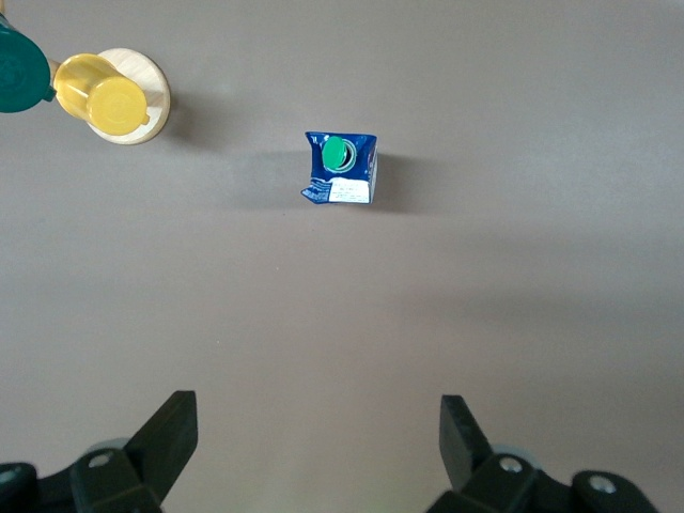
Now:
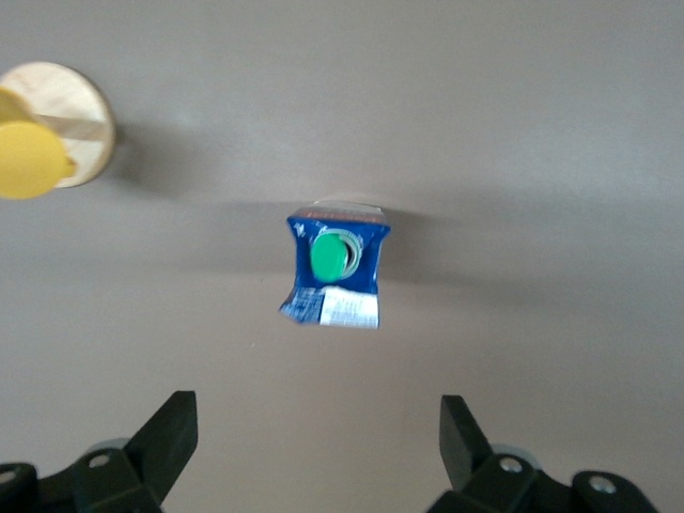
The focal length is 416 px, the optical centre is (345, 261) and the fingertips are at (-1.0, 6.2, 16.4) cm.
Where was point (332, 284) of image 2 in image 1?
[337, 175]
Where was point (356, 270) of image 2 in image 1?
[353, 166]
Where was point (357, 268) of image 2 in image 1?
[354, 165]
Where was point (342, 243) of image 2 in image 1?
[343, 143]
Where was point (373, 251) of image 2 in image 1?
[365, 154]
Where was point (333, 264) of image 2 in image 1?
[337, 159]
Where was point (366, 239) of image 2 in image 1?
[360, 144]
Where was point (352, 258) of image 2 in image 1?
[350, 156]
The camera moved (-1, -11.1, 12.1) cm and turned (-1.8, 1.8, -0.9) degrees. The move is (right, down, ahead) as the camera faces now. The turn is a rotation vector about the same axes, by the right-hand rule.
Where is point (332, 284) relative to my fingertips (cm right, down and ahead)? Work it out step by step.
In image 1: (337, 175)
Lens distortion: small
Without the rotation = (337, 175) rotated by (1.8, -1.8, 0.9) degrees = (325, 161)
Disparity in y = 161 - 284 = -123 px
Pixels from centre = 161 - 261 = -100 px
Depth = (focal length × move down - pixels from centre × move ahead) / disparity = (416 × (-11.1) - (-100) × 12.1) / (-123) = (-4617.6 - (-1210)) / (-123) = -3407.6 / (-123) = 27.7 cm
Right of the camera = (x - centre x) × depth / focal length = (332 - 345) × 27.7 / 416 = -0.9 cm
Down from the camera = (y - centre y) × depth / focal length = (284 - 261) × 27.7 / 416 = 1.5 cm
From the fingertips = (right, down, depth) - fingertips = (-0.9, 1.5, 27.7) - (-1.0, 6.2, 16.4) = (0.1, -4.7, 11.3) cm
Between the fingers? no
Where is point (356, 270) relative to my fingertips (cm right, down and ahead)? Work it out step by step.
In image 1: (353, 166)
Lens distortion: small
Without the rotation = (353, 166) rotated by (1.8, -1.8, 0.9) degrees = (342, 152)
Disparity in y = 152 - 270 = -118 px
Pixels from centre = 152 - 261 = -109 px
Depth = (focal length × move down - pixels from centre × move ahead) / disparity = (416 × (-11.1) - (-109) × 12.1) / (-118) = (-4617.6 - (-1318.9)) / (-118) = -3298.7 / (-118) = 28.0 cm
Right of the camera = (x - centre x) × depth / focal length = (356 - 345) × 28.0 / 416 = 0.7 cm
Down from the camera = (y - centre y) × depth / focal length = (270 - 261) × 28.0 / 416 = 0.6 cm
From the fingertips = (right, down, depth) - fingertips = (0.7, 0.6, 28.0) - (-1.0, 6.2, 16.4) = (1.7, -5.6, 11.6) cm
Between the fingers? no
